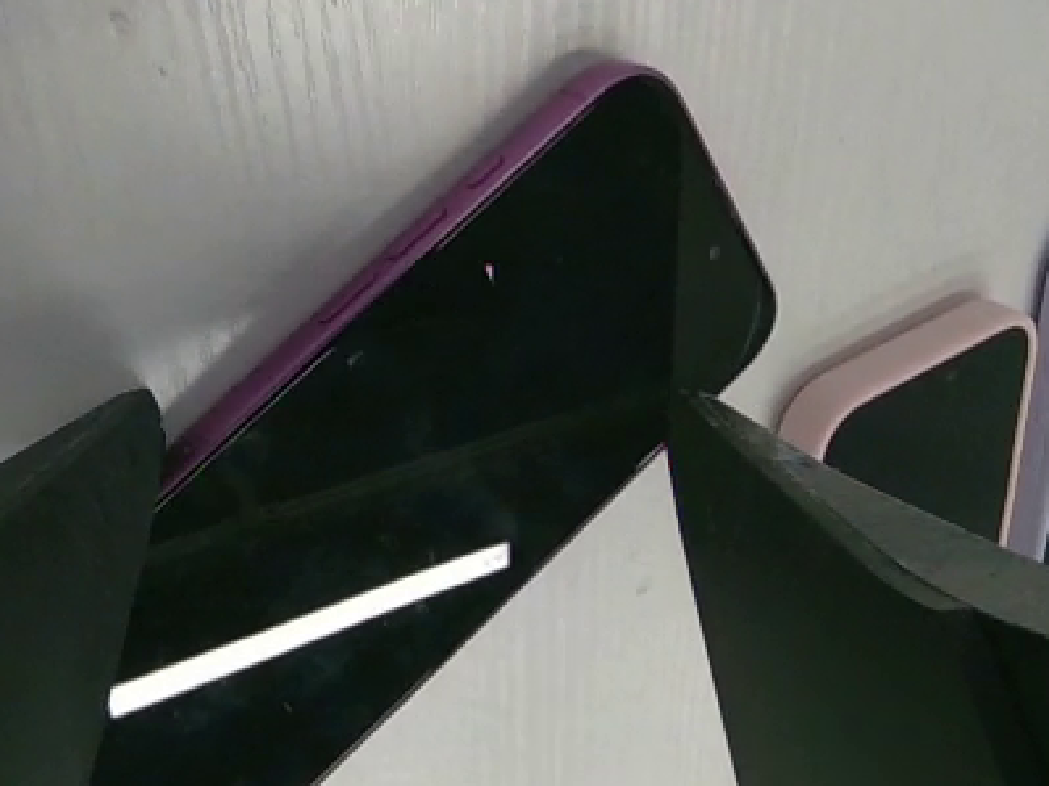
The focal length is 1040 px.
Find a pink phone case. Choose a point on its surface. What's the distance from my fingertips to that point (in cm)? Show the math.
Where the fingertips would meet: at (410, 416), depth ≈ 14.9 cm
Pink phone case: at (453, 208), depth ≈ 15.9 cm
Ahead = object depth - fingertip depth = 15.9 - 14.9 = 1.0 cm
Right of the fingertips ≈ 0.6 cm
Down from the fingertips ≈ -3.1 cm
Total distance = √(ahead² + right² + down²) = √(1.0² + 0.6² + (-3.1)²) = 3.3 cm
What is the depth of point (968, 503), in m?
0.26
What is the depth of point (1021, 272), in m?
0.25
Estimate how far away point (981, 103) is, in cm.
22.0
